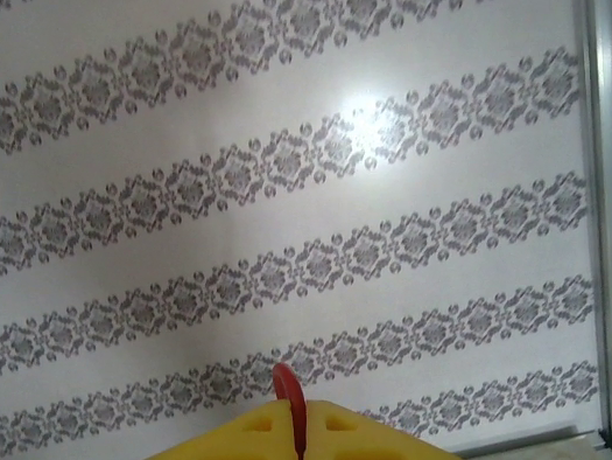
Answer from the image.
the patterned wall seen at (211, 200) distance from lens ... 54 cm
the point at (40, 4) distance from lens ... 47 cm
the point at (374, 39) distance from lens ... 49 cm
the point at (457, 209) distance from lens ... 55 cm
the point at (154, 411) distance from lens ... 64 cm
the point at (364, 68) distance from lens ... 50 cm
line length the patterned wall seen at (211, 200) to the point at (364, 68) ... 22 cm
